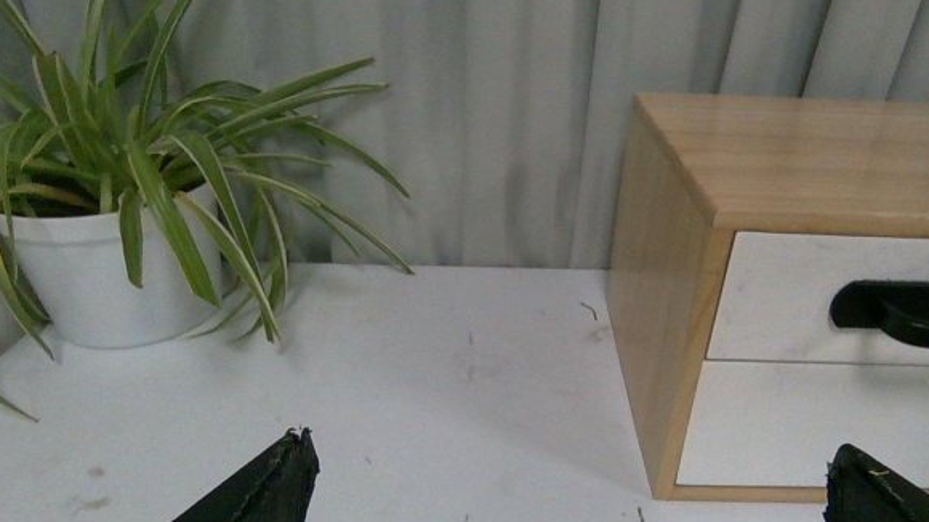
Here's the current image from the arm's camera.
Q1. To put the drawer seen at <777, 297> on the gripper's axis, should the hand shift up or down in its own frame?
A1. down

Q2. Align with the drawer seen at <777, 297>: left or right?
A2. right

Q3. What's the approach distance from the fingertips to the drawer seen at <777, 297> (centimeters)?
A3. 22.0 centimeters

